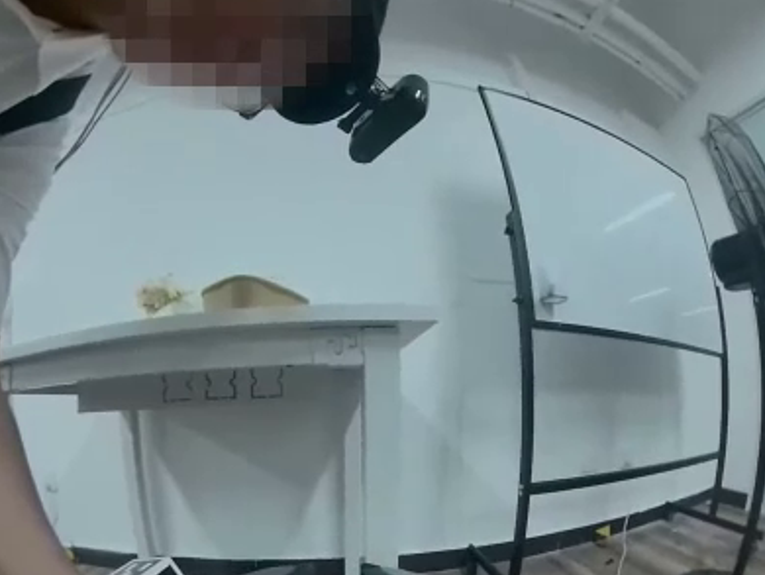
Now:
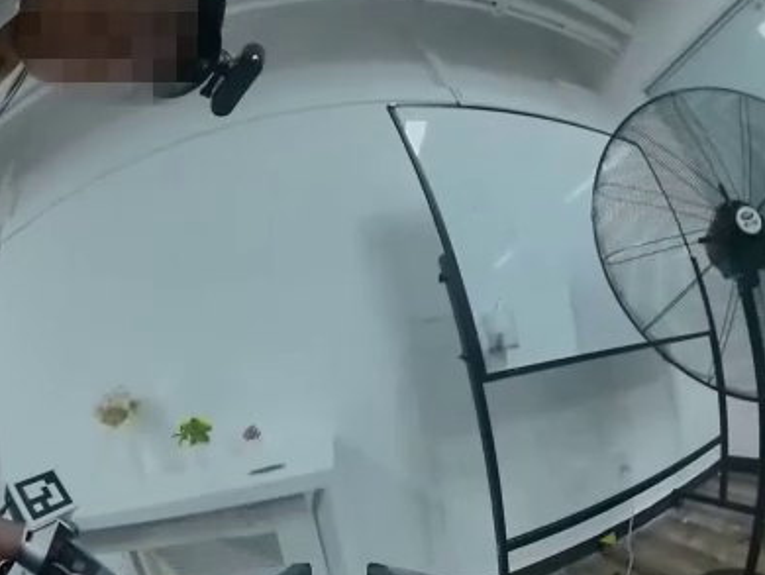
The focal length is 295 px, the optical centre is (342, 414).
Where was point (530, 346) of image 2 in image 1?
[574, 307]
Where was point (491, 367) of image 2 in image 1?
[539, 316]
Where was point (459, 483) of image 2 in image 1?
[481, 437]
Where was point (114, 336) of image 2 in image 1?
[171, 230]
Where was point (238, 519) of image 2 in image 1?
[331, 341]
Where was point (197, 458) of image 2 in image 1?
hidden
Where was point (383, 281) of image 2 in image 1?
[444, 235]
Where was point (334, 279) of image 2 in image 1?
[400, 223]
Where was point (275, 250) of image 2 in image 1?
[350, 185]
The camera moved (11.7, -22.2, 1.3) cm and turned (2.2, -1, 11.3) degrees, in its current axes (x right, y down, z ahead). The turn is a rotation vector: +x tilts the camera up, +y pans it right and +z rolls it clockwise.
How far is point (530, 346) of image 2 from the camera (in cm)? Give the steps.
In image 1: (574, 307)
Lens distortion: too large to triangulate
Depth by eye ≈ 66.9 cm
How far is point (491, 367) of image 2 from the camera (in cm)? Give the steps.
In image 1: (539, 316)
Lens distortion: too large to triangulate
Depth by eye ≈ 66.9 cm
